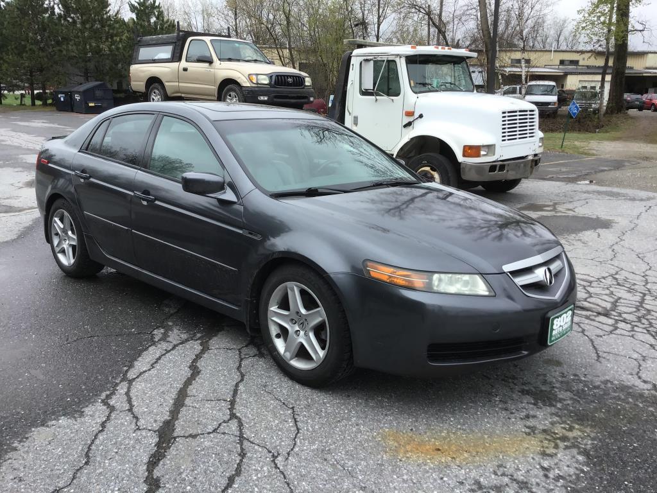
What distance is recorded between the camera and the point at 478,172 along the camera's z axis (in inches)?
317

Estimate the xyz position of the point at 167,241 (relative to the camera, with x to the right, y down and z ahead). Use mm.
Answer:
(-1112, -33, 4012)

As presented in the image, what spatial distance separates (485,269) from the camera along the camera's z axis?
118 inches

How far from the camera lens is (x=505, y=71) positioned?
43625 millimetres

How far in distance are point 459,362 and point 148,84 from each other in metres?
15.1

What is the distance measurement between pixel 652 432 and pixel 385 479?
1435mm

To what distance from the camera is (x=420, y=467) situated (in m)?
2.64

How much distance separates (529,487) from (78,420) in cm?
222

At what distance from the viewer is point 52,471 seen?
260 cm

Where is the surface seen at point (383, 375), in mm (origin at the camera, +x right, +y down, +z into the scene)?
(334, 775, 3508)

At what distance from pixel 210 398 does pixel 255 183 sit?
1.33 m

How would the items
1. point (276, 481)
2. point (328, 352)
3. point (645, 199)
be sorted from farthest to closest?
point (645, 199), point (328, 352), point (276, 481)

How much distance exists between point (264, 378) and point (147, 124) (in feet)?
7.35

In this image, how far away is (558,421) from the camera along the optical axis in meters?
3.03

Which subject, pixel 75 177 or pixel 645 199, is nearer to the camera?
pixel 75 177

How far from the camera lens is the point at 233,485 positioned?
2.51m

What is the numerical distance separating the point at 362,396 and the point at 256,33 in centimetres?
3991

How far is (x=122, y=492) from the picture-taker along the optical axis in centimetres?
246

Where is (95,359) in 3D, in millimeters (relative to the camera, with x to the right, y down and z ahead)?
(-1478, 718, 3689)

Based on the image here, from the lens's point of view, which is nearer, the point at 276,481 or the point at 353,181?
the point at 276,481

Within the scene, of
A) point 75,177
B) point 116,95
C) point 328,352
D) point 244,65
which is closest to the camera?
point 328,352

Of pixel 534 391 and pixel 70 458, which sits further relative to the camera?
pixel 534 391

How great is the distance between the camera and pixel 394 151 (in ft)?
29.5
